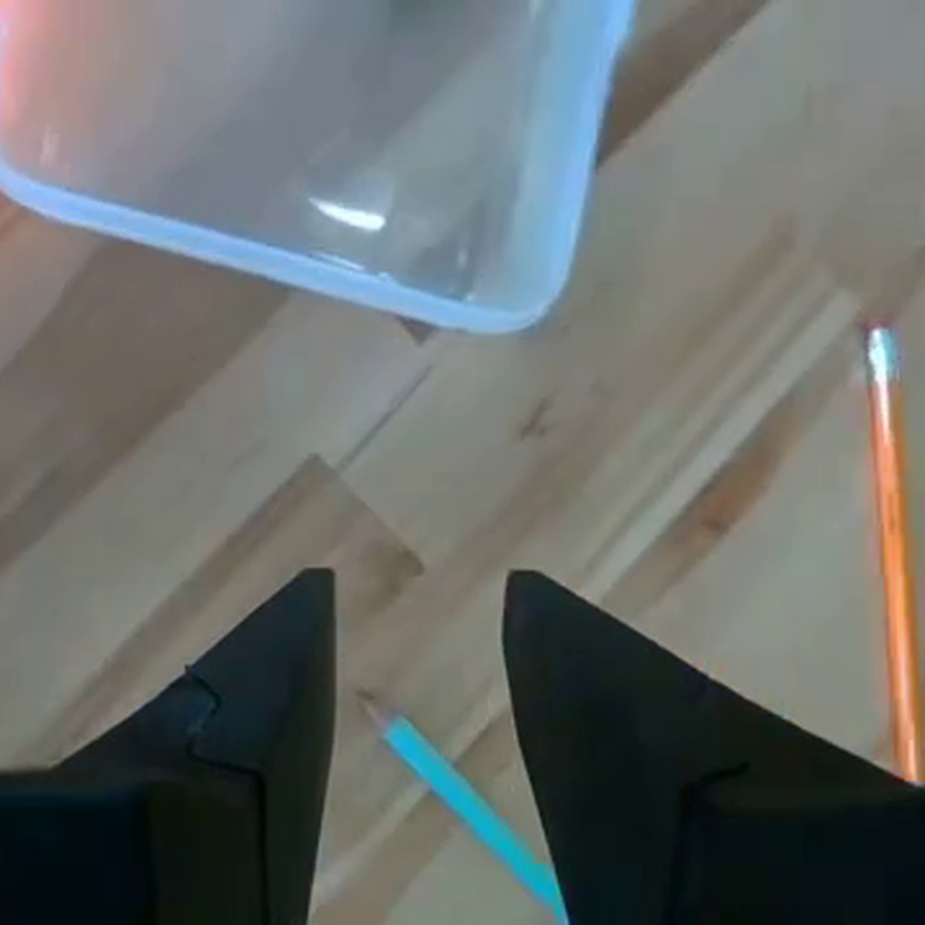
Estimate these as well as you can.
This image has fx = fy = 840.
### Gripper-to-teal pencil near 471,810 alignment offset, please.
Go 22 millimeters right and 111 millimeters down.

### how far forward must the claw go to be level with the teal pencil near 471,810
Roughly 87 millimeters.

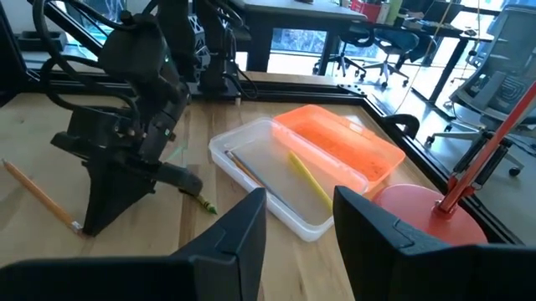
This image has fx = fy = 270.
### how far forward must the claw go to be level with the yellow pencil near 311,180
Roughly 275 millimeters.

